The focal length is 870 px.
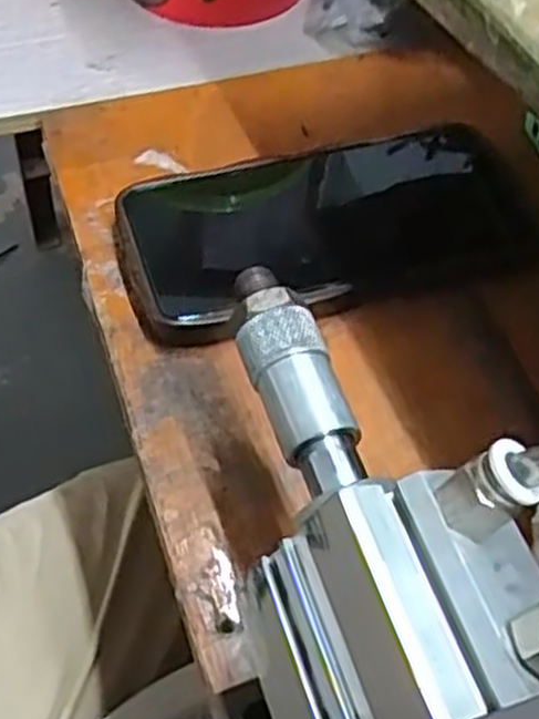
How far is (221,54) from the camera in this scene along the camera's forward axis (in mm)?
436

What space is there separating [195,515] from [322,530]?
10.2cm

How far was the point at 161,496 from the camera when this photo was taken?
0.970 feet

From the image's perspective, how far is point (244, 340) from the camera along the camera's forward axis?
0.816 ft

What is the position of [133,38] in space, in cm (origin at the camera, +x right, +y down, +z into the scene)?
(-7.2, -16.8, 44.0)

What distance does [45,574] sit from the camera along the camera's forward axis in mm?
422

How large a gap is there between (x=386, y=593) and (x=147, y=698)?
28.2 cm

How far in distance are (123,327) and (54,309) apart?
923 millimetres

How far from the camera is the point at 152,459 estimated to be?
0.303 m

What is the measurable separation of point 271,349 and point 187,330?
8.4 centimetres

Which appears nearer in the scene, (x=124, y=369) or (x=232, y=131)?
(x=124, y=369)

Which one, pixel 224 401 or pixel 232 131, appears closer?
pixel 224 401

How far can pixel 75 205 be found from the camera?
0.365 meters

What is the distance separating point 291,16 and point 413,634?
368 millimetres

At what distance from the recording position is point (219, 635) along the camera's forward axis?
0.884ft

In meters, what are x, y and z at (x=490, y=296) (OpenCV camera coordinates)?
(0.087, -0.026, 0.358)

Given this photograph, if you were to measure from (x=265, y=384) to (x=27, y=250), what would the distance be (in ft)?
3.609

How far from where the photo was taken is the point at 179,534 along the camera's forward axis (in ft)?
0.949

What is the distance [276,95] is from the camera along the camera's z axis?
1.360 ft

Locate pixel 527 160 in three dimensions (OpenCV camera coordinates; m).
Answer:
(0.116, -0.092, 0.408)
